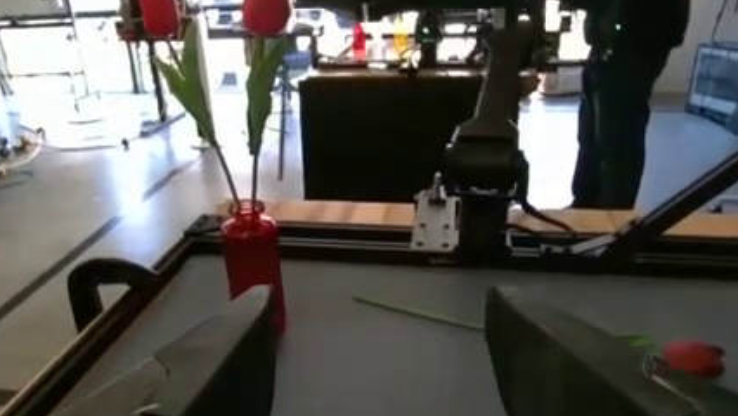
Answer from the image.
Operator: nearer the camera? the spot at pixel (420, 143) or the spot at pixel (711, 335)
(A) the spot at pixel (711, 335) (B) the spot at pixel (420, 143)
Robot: (A)
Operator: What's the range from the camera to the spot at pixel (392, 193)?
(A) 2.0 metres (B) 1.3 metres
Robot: (A)
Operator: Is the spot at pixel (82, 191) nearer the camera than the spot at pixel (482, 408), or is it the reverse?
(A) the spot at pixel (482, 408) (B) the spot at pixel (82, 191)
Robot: (A)
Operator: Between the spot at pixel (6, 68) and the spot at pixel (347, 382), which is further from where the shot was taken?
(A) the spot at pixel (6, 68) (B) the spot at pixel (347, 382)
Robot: (A)
